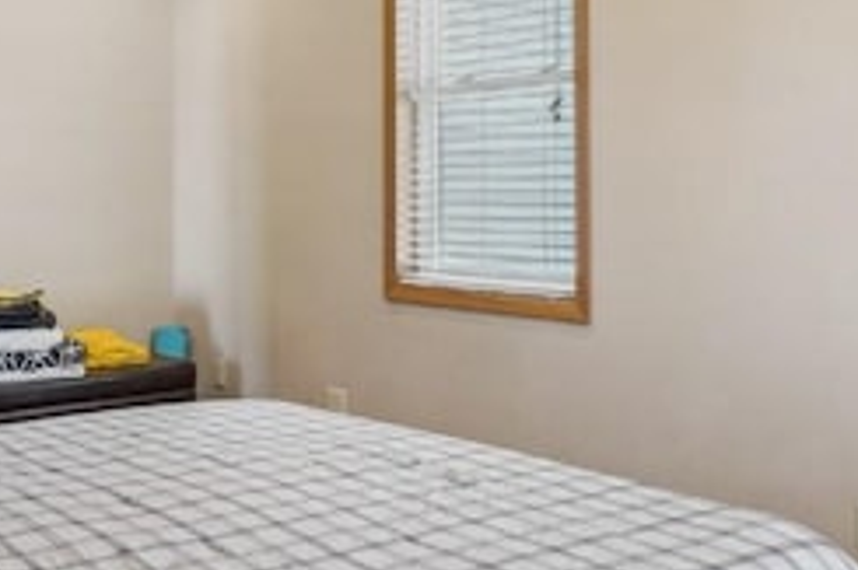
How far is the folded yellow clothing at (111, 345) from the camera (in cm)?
434.8
